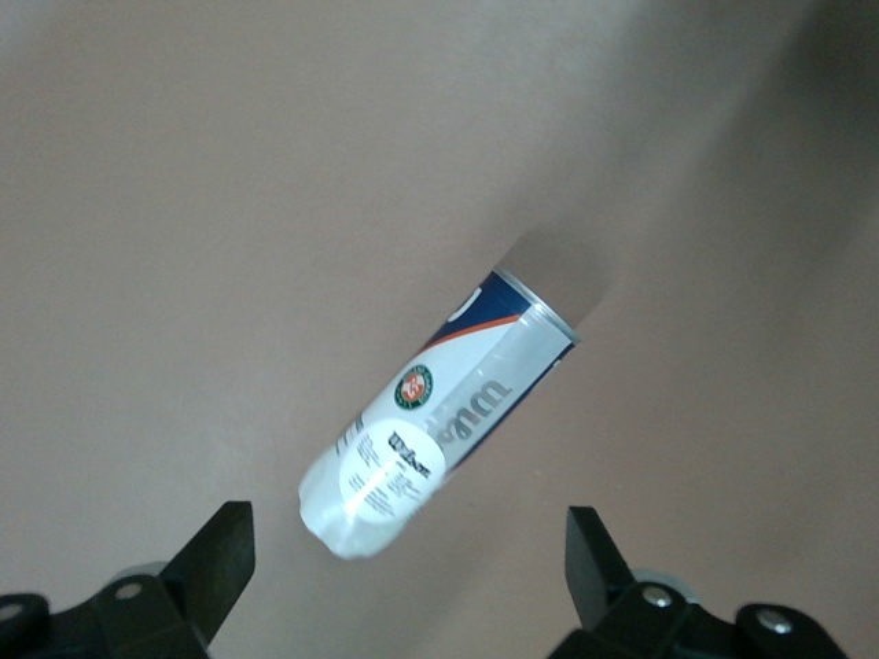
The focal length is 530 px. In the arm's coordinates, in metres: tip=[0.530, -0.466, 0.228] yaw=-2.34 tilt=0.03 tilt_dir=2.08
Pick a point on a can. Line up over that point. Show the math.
Can: pixel (433, 434)
Going straight down, the gripper lands at: (429, 407)
Gap right in the picture ≈ 0.003 m
Gap up in the picture ≈ -0.017 m
Picture right, in the arm's axes = (cos(yaw), sin(yaw)) = (cos(-2.34), sin(-2.34)) = (-0.696, -0.718)
Picture up, in the arm's axes = (-sin(yaw), cos(yaw)) = (0.718, -0.696)
Move = gap right · picture right + gap up · picture up = 0.003 · (-0.696, -0.718) + (-0.017) · (0.718, -0.696) = (-0.014, 0.010) m
Target = tip + move = (0.530, -0.466) + (-0.014, 0.010) = (0.516, -0.456) m
Distance to move = √((-0.014)² + 0.010²) = 0.017 m
Lined up before the move (within 0.02 m)? 0.017 < 0.02, so yes
